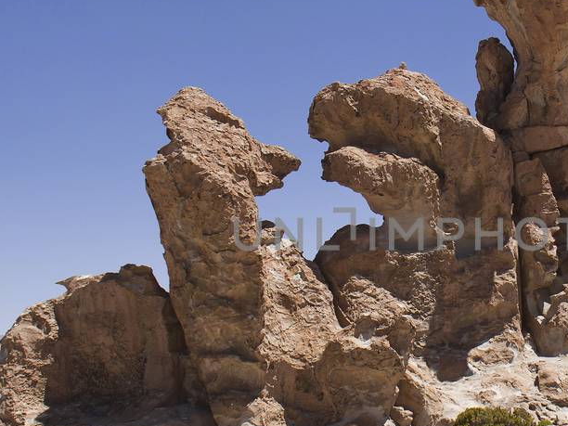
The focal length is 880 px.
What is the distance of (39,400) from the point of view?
2033 cm

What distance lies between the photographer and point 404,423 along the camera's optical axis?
1956 cm

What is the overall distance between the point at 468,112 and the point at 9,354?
42.0ft

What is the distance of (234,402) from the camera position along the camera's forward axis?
63.1ft

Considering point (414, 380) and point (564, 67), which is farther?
point (564, 67)

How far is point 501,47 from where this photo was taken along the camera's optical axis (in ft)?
88.8

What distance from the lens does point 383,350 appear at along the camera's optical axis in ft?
64.0

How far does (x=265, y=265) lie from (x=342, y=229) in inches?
133

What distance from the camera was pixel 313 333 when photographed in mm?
20283

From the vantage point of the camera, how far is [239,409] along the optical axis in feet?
62.9

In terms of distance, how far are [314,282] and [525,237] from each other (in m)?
6.79

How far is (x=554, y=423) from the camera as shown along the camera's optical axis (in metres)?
19.3

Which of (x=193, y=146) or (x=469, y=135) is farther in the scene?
(x=469, y=135)

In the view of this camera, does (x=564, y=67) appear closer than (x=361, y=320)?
No

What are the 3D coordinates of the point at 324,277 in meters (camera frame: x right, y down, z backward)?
(1.03, 1.59, -22.13)

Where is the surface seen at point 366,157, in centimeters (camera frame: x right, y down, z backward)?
(204, -138, -2185)

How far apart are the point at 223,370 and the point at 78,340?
3.45m

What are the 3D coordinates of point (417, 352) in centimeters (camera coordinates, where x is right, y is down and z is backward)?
(339, 355, -2225)

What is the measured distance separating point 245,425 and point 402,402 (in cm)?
365

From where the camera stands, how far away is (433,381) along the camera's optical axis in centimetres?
2121

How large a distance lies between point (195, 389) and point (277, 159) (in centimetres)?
565
